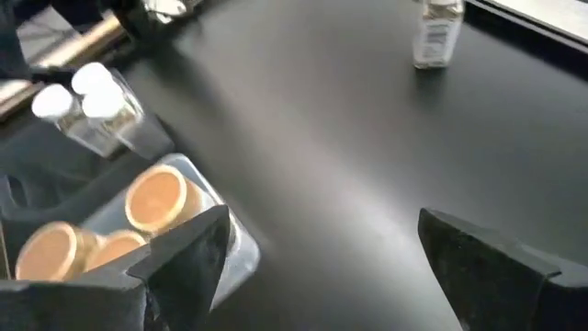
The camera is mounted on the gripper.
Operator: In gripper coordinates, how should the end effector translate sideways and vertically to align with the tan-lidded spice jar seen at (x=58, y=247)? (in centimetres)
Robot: left: 22.6, down: 10.2
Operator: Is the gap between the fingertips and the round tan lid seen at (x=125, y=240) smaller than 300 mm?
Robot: Yes
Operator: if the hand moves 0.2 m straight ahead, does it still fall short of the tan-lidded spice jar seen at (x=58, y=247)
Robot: No
